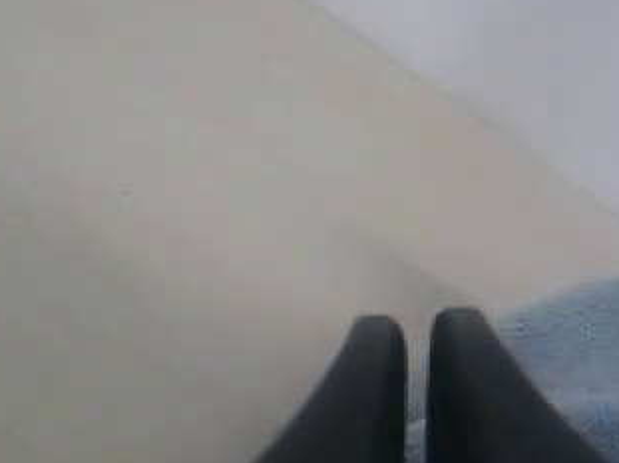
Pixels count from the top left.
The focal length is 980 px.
Along the viewing direction, how far away is the worktop @ (44, 193)?
[1] 15.8 in
[2] 8.9 in
1
How far is the worktop @ (44, 193) to point (600, 275)?
[1] 8.3 in
[2] 15.5 in
2
Between point (18, 261) and point (233, 173), how much farther out is the latter?
[1] 2.2 in
[2] 4.5 in
2
how far away is point (62, 408) from the camera in this shot
[1] 13.2 in
[2] 40.9 in
[3] 23.3 in
[4] 7.5 in
1
From the camera's point of view, is point (534, 428) more than 2 in away?
[1] No
[2] Yes
2
Using depth, how far is point (233, 173) from point (534, 428)?
[1] 15.9 in
[2] 23.4 in
1
Checking: how far is point (209, 245) from my camera right now?
[1] 146.2 in
[2] 35.0 in
[3] 71.6 in
[4] 17.1 in
4
distance point (142, 338) and point (62, 408)
[1] 8.6 in
[2] 18.4 in
[3] 4.0 in
[4] 1.9 in
4
